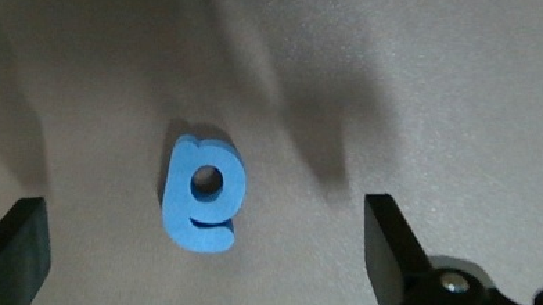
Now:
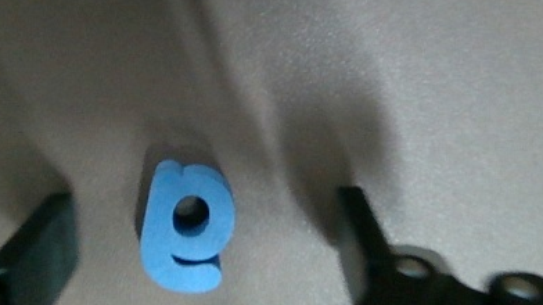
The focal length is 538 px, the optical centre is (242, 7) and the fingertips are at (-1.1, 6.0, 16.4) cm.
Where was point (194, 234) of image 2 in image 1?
[210, 200]
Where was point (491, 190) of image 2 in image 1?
[480, 164]
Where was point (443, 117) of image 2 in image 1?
[436, 96]
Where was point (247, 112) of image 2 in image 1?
[256, 93]
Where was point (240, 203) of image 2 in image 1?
[251, 174]
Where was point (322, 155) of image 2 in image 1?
[325, 133]
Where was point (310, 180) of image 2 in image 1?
[314, 155]
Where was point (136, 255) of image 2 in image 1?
[158, 219]
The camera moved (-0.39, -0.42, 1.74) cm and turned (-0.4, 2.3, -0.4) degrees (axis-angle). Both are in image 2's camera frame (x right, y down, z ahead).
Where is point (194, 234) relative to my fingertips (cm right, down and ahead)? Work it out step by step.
Same point in image 1: (210, 200)
Lens distortion: small
With the camera's turn undone = (210, 200) rotated by (0.4, -2.3, 0.4) degrees = (187, 196)
Shift in y = 196 − 234 = -38 px
Pixels from centre = 196 − 7 = 189 px
Depth = (focal length × move down − pixels from centre × move ahead) ÷ shift = (538 × (-0.42) − 189 × 1.74) ÷ (-38) = (-225.96 − 328.86) ÷ (-38) = -554.82 ÷ (-38) = 14.6 cm
Right of the camera = (x − centre x) × depth ÷ focal length = (194 − 242) × 14.6 ÷ 538 = -1.3 cm
Down from the camera = (y − centre y) × depth ÷ focal length = (234 − 7) × 14.6 ÷ 538 = 6.2 cm
Offset = (right, down, depth) − fingertips = (-1.3, 6.2, 14.6) − (-1.1, 6.0, 16.4) = (-0.2, 0.2, -1.8) cm
Between the fingers? yes
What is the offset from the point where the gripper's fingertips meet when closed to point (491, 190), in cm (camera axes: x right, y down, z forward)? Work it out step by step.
Same point in image 1: (480, 164)
Lens distortion: small
With the camera's turn undone = (480, 164) rotated by (0.4, -2.3, 0.4) degrees = (453, 159)
Shift in x = 453 − 491 = -38 px
Pixels from centre = 453 − 242 = 211 px
Depth = (focal length × move right − pixels from centre × move ahead) ÷ shift = (538 × (-0.39) − 211 × 1.74) ÷ (-38) = (-209.82 − 367.14) ÷ (-38) = -576.96 ÷ (-38) = 15.2 cm
Right of the camera = (x − centre x) × depth ÷ focal length = (491 − 242) × 15.2 ÷ 538 = 7.0 cm
Down from the camera = (y − centre y) × depth ÷ focal length = (190 − 7) × 15.2 ÷ 538 = 5.2 cm
Offset = (right, down, depth) − fingertips = (7.0, 5.2, 15.2) − (-1.1, 6.0, 16.4) = (8.1, -0.8, -1.2) cm
Between the fingers? no
